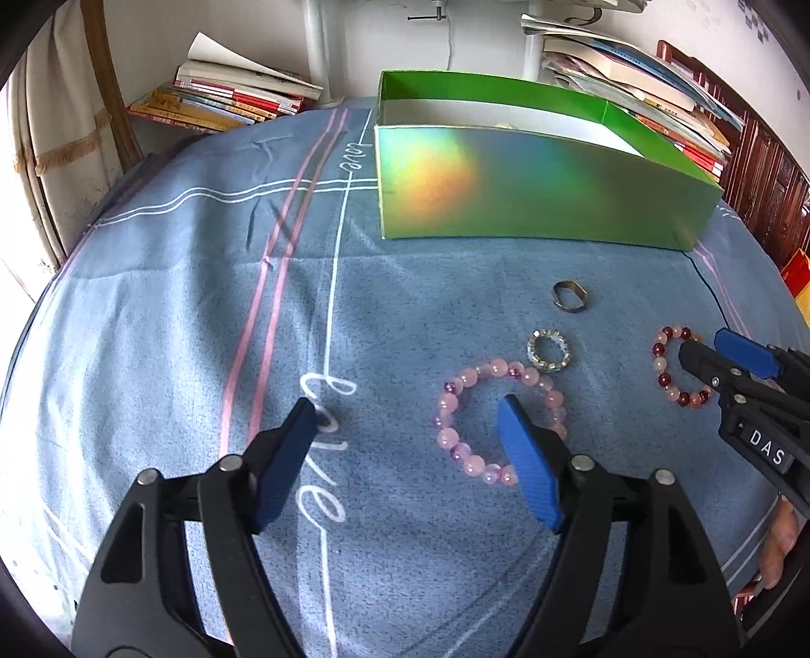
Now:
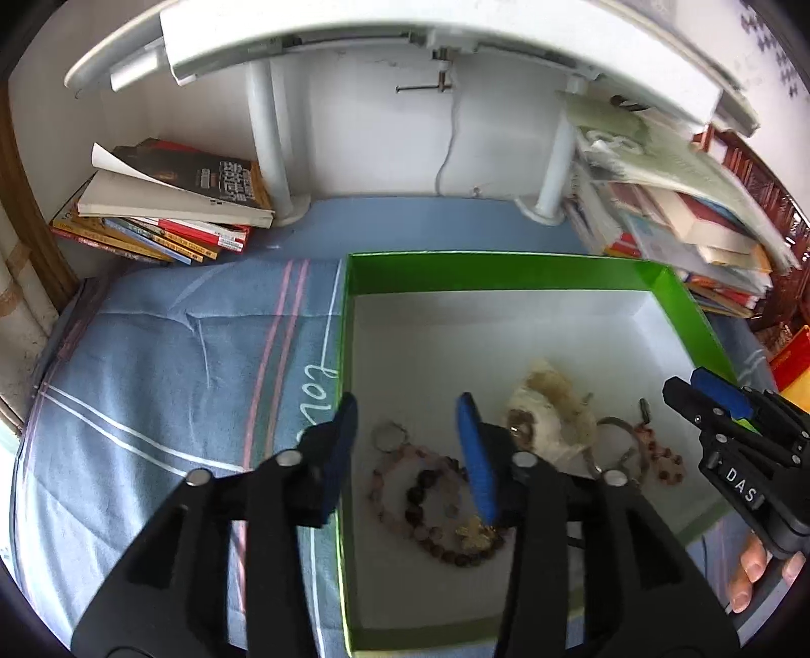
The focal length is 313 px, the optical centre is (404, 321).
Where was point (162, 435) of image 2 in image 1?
[226, 189]
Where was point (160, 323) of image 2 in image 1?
[227, 153]
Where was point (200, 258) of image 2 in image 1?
[262, 119]
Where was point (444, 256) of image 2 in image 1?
[439, 72]
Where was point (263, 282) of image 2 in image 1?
[315, 121]
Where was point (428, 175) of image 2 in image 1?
hidden
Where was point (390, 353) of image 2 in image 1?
hidden
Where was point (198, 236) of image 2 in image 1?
[262, 104]
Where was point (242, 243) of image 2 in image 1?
[296, 109]
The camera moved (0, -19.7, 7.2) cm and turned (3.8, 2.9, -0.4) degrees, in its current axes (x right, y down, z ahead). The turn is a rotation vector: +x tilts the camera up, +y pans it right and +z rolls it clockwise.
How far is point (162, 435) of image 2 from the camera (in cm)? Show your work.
In image 1: (226, 189)
Lens distortion: too large to triangulate
Depth ~ 16.9 cm
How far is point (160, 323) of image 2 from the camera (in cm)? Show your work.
In image 1: (227, 153)
Lens distortion: too large to triangulate
Depth ~ 23.4 cm
